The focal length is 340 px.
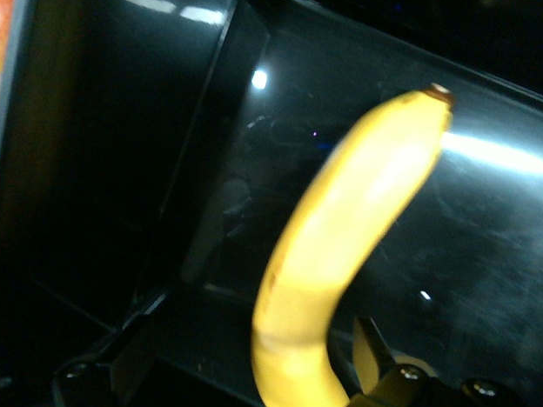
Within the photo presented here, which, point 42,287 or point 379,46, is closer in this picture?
point 42,287

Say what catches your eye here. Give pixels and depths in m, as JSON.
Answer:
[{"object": "banana", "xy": [342, 246], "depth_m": 0.132}, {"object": "box floor", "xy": [481, 256], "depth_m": 0.164}]

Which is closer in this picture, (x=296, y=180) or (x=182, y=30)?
(x=182, y=30)

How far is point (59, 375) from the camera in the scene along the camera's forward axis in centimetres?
10.3

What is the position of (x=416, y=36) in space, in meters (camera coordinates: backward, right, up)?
(-0.145, 0.063, 0.073)

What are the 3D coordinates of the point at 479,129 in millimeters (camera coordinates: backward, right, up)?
(-153, 95, 34)

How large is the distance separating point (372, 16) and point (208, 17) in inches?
2.84

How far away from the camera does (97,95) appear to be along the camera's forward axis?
0.11 metres

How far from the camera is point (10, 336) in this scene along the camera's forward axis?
12.2 cm

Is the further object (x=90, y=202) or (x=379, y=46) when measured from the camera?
(x=379, y=46)

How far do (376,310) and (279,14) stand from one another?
157 millimetres

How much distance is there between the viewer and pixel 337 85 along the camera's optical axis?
0.16 m

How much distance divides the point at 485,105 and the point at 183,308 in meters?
0.19

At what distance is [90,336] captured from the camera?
0.579 feet

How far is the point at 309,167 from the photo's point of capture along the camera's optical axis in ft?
0.56

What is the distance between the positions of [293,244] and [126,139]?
3.12 inches

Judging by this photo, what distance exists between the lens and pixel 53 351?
151mm

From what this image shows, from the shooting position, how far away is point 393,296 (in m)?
0.18
